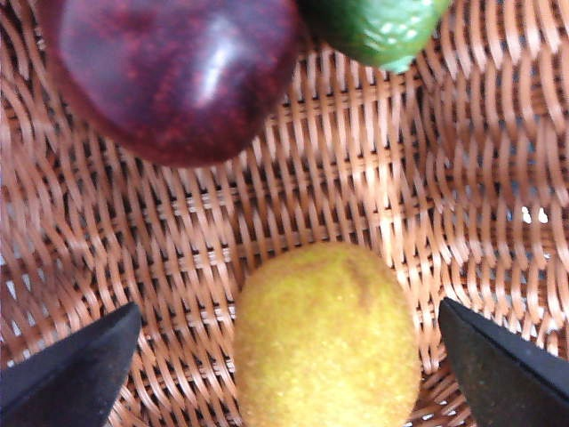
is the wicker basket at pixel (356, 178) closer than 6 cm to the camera no
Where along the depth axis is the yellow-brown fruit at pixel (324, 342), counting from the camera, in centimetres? About 10.8 cm from the camera.
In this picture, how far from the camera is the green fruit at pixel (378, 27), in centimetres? 10.4 cm from the camera.
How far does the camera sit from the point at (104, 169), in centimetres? It's 14.0 cm away.
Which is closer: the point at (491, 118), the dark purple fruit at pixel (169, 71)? Pretty sure it's the dark purple fruit at pixel (169, 71).
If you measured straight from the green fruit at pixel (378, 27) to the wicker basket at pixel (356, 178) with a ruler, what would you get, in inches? Straight line: 2.3 in.
